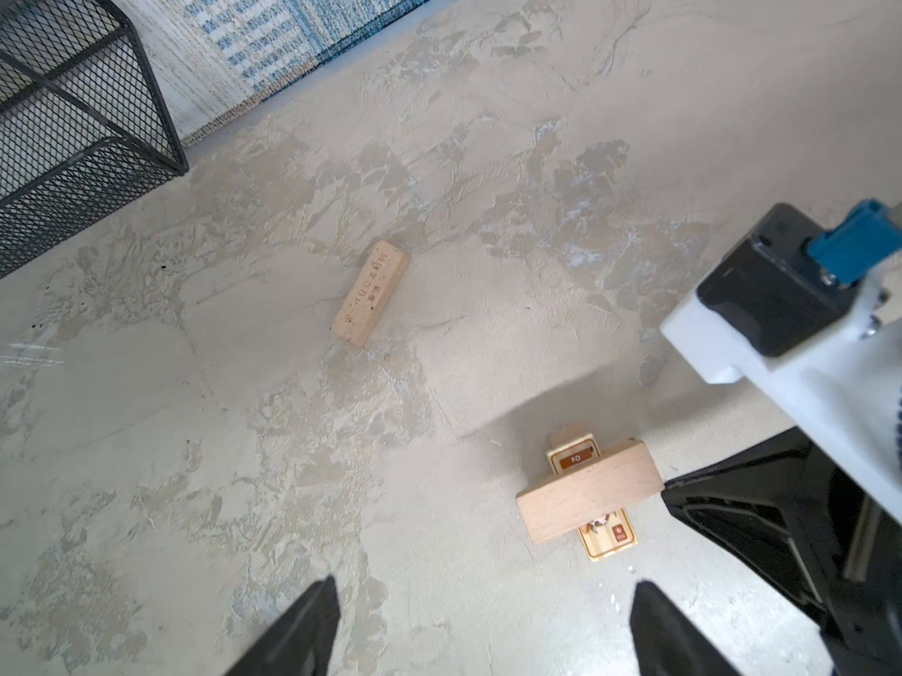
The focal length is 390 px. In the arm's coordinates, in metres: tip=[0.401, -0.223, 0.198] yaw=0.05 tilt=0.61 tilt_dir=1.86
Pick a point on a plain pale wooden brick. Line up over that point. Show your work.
Plain pale wooden brick: at (387, 262)
Going straight down, the gripper lands at: (525, 451)
Gap right in the image ≈ -0.100 m
Gap up in the image ≈ 0.129 m
Image right, in the arm's axes = (cos(yaw), sin(yaw)) = (cos(0.05), sin(0.05)) = (0.999, 0.050)
Image up, in the arm's axes = (-sin(yaw), cos(yaw)) = (-0.050, 0.999)
Move = gap right × image right + gap up × image up = -0.100 × (0.999, 0.050) + 0.129 × (-0.050, 0.999) = (-0.106, 0.124) m
Target = tip + move = (0.401, -0.223) + (-0.106, 0.124) = (0.295, -0.099) m
Length of the move = √((-0.106)² + 0.124²) = 0.163 m
Lined up already (within 0.02 m)? 0.163 ≥ 0.02, so no
